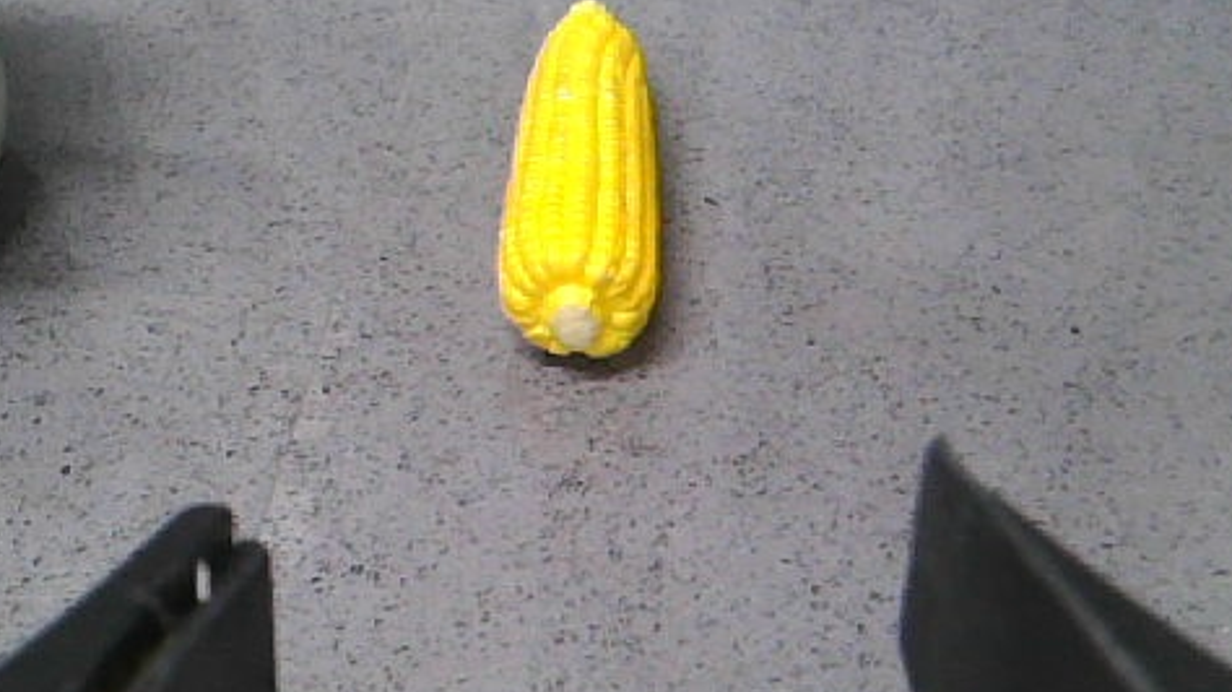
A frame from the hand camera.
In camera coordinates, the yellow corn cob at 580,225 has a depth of 14.8 inches.
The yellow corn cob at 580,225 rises 1.9 inches from the countertop.
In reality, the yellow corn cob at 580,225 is 1.9 inches wide.
